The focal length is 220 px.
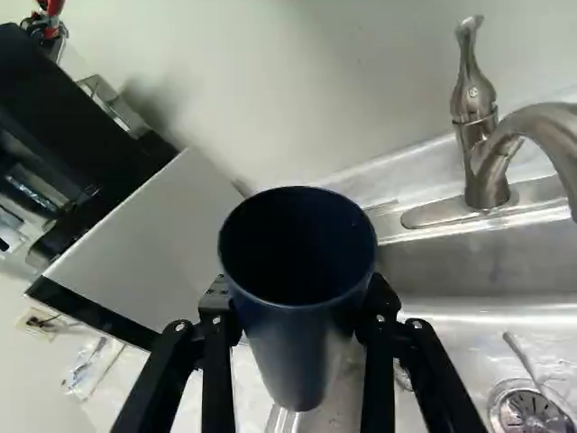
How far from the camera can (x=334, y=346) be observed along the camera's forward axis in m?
0.112

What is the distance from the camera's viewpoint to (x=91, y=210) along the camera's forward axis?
1.110 feet

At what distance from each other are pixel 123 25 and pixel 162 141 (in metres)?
0.227

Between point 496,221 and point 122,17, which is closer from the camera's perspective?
point 496,221

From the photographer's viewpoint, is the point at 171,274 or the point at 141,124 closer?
the point at 171,274

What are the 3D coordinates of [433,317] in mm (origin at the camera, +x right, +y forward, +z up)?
(293, 461, -198)

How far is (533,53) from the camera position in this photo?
281 mm

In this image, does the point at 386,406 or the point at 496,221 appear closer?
the point at 386,406

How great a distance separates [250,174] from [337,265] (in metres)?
0.494

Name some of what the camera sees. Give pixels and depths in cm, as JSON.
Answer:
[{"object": "tall dark-blue cup", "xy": [297, 356], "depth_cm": 11.0}]

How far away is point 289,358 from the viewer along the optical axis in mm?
112

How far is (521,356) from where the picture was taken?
0.357 metres

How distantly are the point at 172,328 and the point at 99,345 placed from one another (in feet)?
3.438

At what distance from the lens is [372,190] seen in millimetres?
484

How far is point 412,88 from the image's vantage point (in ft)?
1.164

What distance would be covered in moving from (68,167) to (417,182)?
618 mm

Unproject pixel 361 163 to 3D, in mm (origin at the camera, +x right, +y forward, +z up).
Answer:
(140, 472, 134)

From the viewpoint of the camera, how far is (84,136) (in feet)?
1.167
